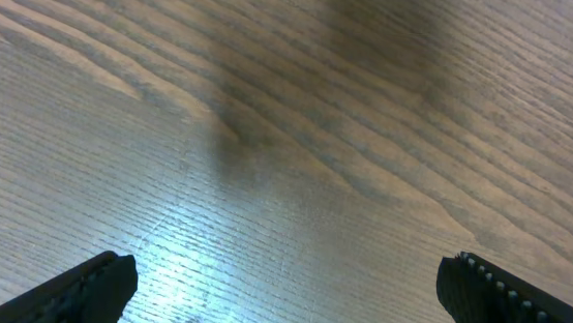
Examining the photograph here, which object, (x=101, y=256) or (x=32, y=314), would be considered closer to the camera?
(x=32, y=314)

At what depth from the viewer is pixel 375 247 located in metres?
0.207

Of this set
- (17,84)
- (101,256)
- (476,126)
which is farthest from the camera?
(476,126)

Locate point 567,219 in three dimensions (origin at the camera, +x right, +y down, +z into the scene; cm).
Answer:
(18.4, 3.8, 21.8)

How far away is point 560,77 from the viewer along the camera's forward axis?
212 mm

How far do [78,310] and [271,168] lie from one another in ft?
0.431

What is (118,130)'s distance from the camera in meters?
0.191

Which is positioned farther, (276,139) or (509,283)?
(276,139)

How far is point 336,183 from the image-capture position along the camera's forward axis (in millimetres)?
203

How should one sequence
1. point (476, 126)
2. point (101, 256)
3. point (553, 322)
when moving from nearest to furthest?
1. point (553, 322)
2. point (101, 256)
3. point (476, 126)

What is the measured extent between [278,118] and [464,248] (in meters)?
0.144

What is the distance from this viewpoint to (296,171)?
0.658ft

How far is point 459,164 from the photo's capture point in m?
0.209

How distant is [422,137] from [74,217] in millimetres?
210

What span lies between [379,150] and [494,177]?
7.9cm

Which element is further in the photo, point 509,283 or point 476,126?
point 476,126

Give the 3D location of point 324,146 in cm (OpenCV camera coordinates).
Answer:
(2.3, -0.9, 20.1)

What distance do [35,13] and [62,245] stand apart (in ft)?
0.428

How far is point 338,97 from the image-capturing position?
0.658 feet

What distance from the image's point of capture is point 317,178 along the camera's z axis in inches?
7.95

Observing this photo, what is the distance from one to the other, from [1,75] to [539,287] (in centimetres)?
35.0

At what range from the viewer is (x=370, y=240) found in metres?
0.207

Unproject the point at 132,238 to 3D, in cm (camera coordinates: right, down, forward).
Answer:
(-8.9, 4.4, 19.5)
